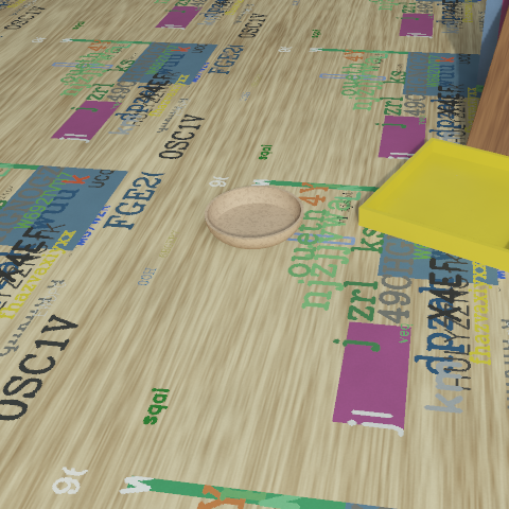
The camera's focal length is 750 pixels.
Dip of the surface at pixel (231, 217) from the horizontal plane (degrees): 0 degrees
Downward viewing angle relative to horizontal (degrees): 36 degrees
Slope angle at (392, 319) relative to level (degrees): 0 degrees
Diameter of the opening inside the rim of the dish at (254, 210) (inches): 2 inches
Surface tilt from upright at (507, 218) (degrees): 90 degrees
